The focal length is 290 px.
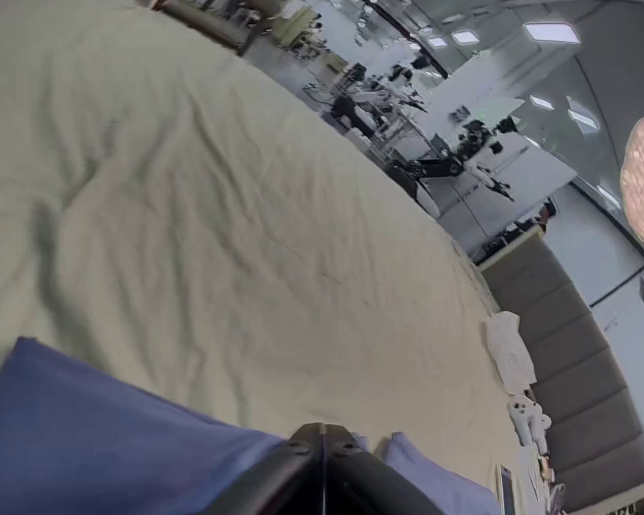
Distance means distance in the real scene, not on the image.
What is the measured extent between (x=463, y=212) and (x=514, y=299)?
2.538 meters

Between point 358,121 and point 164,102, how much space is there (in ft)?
12.350

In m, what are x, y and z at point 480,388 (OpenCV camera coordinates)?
(0.318, 0.252, 0.486)

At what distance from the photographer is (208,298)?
0.213m

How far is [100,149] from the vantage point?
8.58 inches

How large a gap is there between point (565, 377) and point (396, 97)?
386.3cm

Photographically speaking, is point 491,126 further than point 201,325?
Yes

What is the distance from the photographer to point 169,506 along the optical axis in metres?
0.091

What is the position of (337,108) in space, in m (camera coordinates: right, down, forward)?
(0.200, -2.077, 3.769)

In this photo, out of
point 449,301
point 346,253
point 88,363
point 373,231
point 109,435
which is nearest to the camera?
point 109,435

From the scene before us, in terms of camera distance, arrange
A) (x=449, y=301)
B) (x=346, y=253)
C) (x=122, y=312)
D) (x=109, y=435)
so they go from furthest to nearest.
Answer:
(x=449, y=301)
(x=346, y=253)
(x=122, y=312)
(x=109, y=435)

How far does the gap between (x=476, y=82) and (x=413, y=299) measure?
20.988ft

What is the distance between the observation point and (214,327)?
20.0 centimetres

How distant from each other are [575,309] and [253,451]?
119.2cm

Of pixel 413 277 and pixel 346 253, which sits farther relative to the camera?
pixel 413 277

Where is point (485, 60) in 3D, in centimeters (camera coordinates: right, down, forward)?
(319.7, -412.8, 454.9)

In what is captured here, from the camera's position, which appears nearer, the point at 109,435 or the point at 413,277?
the point at 109,435

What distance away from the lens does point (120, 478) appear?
0.288ft

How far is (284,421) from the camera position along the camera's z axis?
0.187 metres

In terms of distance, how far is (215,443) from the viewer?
136mm

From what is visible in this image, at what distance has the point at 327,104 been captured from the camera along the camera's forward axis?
4169 millimetres

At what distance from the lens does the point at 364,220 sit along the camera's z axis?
0.549 m

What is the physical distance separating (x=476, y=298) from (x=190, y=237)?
3.002ft
